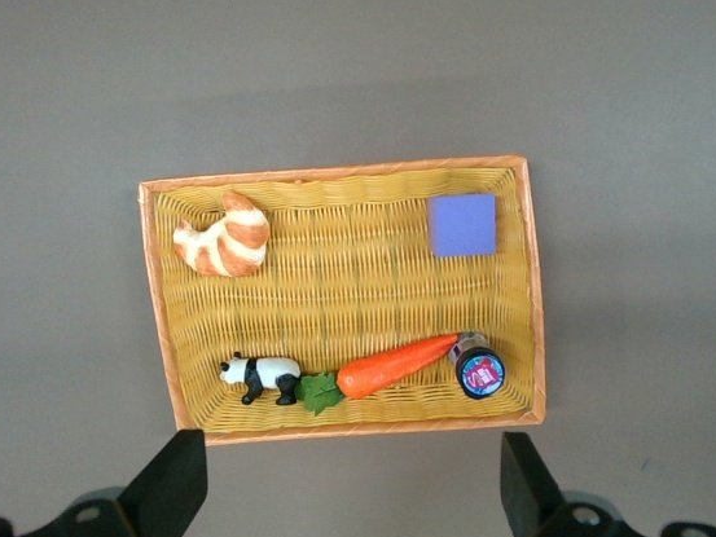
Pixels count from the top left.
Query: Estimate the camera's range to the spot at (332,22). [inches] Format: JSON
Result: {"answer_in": 21.6}
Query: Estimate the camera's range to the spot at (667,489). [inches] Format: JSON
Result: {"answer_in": 23.3}
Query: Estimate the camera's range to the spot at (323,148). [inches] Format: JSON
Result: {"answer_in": 22.2}
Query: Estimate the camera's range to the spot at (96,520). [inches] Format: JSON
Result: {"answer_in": 4.1}
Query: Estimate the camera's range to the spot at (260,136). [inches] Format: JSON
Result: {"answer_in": 22.3}
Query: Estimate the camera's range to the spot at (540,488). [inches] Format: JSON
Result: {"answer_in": 4.5}
